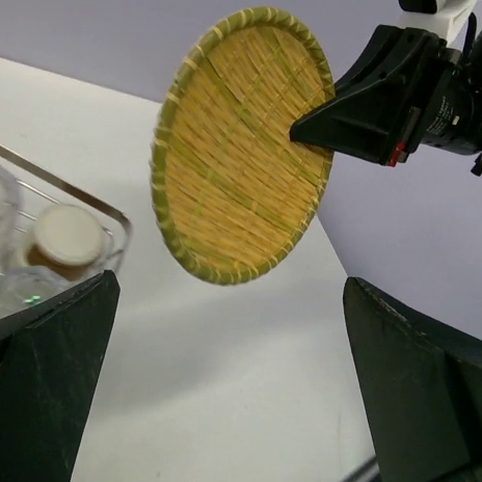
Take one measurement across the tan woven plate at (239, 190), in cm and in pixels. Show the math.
Real size ≈ 16.6 cm
Opposite edges: (240, 282), (244, 10)
Size in pixels = √((244 - 240)² + (282 - 10)²) = 272 px
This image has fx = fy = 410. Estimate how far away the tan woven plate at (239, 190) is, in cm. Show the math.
Distance from the camera = focal length × real size / size in pixels = 410 × 16.6 / 272 = 25.0 cm
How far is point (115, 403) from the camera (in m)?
0.428
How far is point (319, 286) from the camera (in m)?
0.788
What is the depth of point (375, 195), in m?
0.886
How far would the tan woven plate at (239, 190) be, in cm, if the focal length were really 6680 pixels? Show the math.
Distance from the camera = focal length × real size / size in pixels = 6680 × 16.6 / 272 = 407.7 cm
